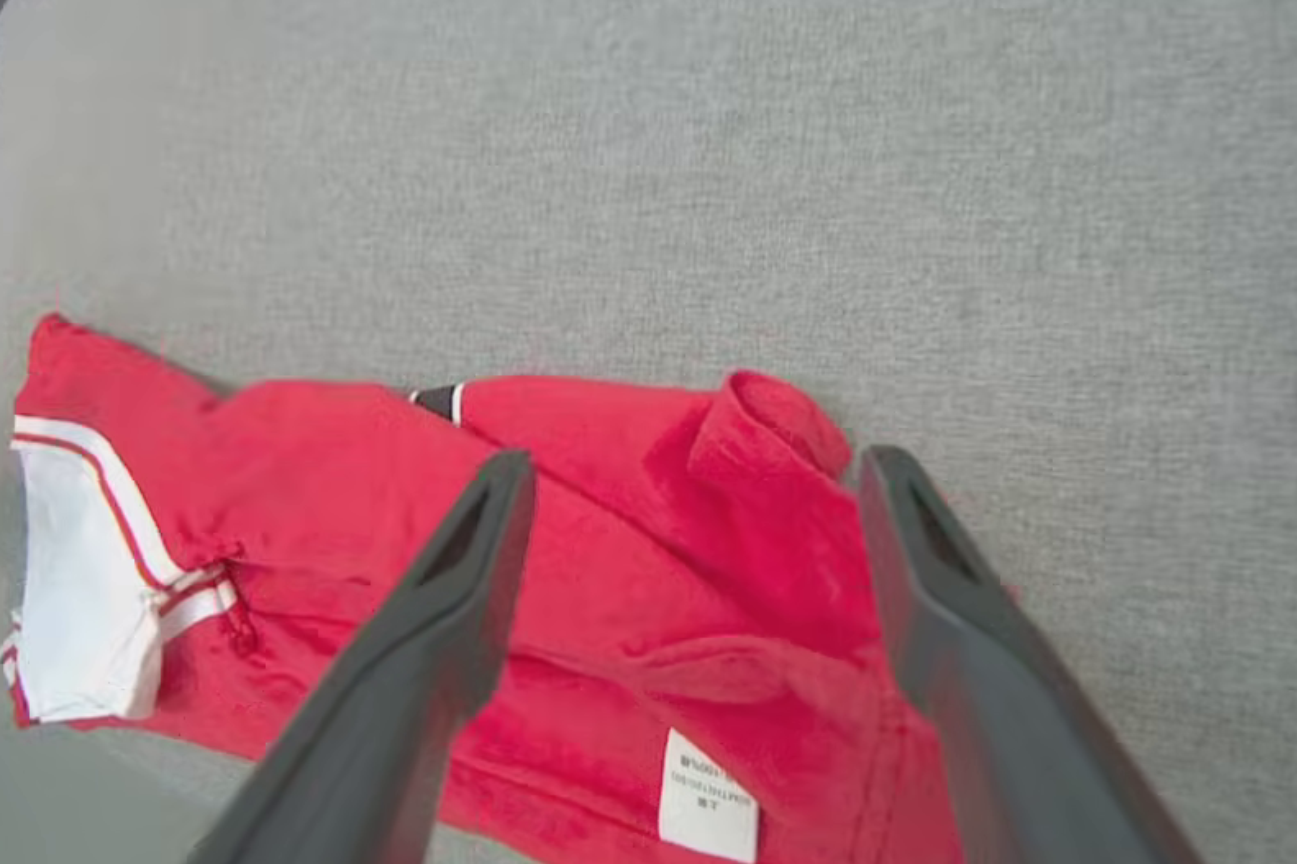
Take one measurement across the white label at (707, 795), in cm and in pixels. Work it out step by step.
True span ≈ 2.3 cm
Endpoints: (662, 791), (756, 801)
Apparent span = √((756 − 662)² + (801 − 791)²) = 95 px
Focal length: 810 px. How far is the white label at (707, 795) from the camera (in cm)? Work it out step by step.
Distance from the camera = focal length × true span ÷ apparent span = 810 × 2.3 ÷ 95 = 19.6 cm
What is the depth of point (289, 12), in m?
0.37
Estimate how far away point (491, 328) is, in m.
0.27
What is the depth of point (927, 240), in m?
0.21
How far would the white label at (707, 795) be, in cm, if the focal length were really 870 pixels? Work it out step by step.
Distance from the camera = focal length × true span ÷ apparent span = 870 × 2.3 ÷ 95 = 21.1 cm
